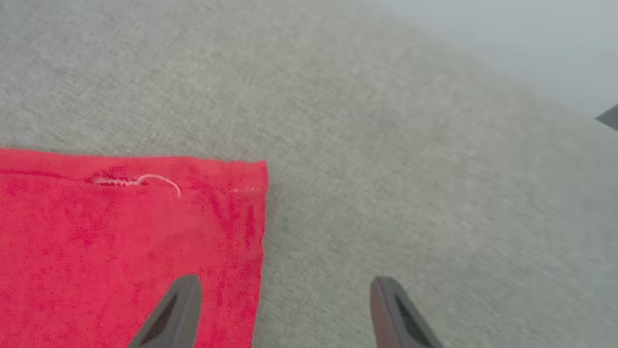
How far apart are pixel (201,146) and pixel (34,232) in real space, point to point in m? Around 0.085 meters
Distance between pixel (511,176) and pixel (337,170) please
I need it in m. Around 0.099 meters
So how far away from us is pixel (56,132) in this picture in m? Around 0.199 meters
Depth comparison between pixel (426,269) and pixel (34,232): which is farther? Pixel (426,269)
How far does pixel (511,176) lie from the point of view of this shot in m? Around 0.243 meters
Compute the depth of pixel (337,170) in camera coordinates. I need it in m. Around 0.222 meters
